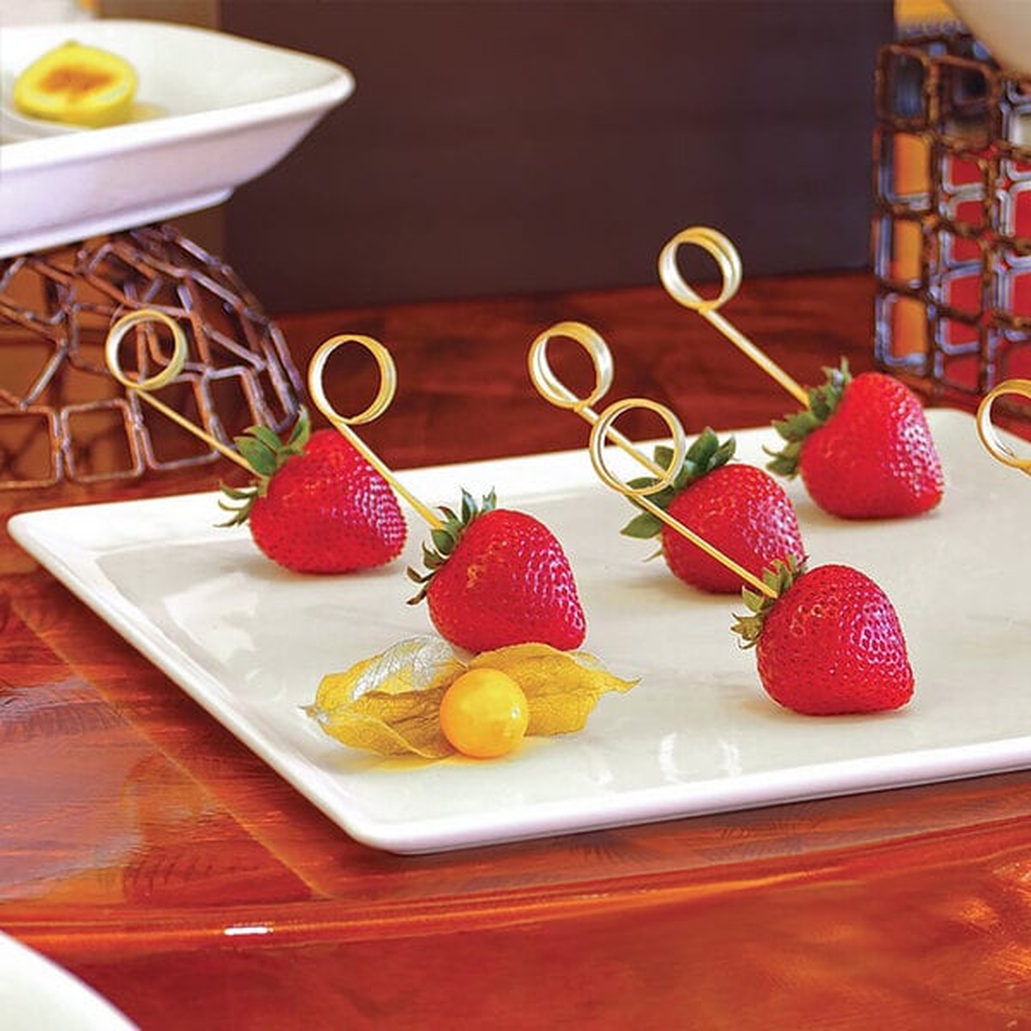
### If I set the yellow fruit slice at (78, 86) beside the dried physalis husk at (425, 676), which one is bigger? Answer in a sentence.
Regardless of how they appear in the image, the bigger of the yellow fruit slice at (78, 86) and the dried physalis husk at (425, 676) is the dried physalis husk.

### Before I do anything, I need to know how wide the strawberry at (315, 502) is. Round it. Tell me briefly.
For the strawberry at (315, 502), the width is 3 centimeters.

### Please tell me the depth of the physalis fruit at (483, 713) as seen from the camera. Round it. Answer in a sentence.
The photo places the physalis fruit at (483, 713) at a depth of 65 centimeters.

### Any idea how wide the physalis fruit at (483, 713) is? Round it. Tell me briefly.
The physalis fruit at (483, 713) is approximately 2 centimeters in width.

### What's the biggest dimension of the strawberry at (315, 502)? Round it. Answer in a sentence.
The object referred to as the strawberry at (315, 502) is roughly 5 centimeters long.

